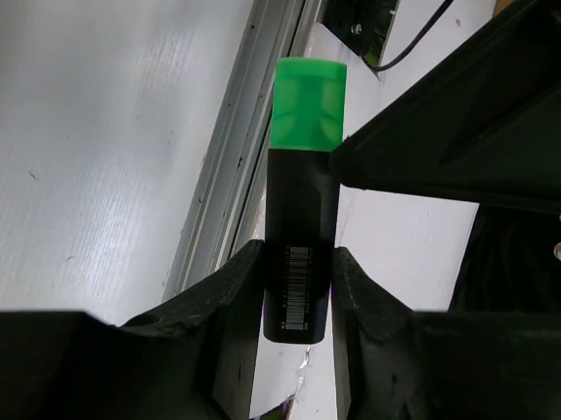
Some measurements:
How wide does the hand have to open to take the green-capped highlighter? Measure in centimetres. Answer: Around 2.6 centimetres.
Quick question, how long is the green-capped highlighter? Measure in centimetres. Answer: Around 10.5 centimetres.
